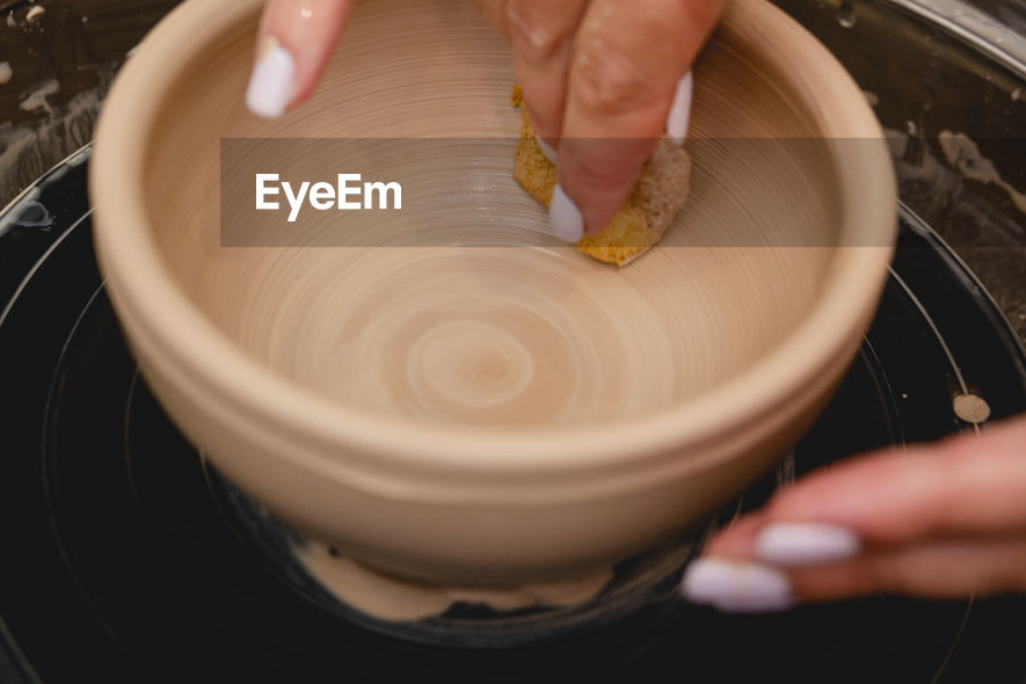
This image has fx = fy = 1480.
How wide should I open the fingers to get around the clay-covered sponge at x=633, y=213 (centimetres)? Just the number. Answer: 4.2
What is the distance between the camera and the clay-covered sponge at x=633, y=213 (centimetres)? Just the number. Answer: 36.2
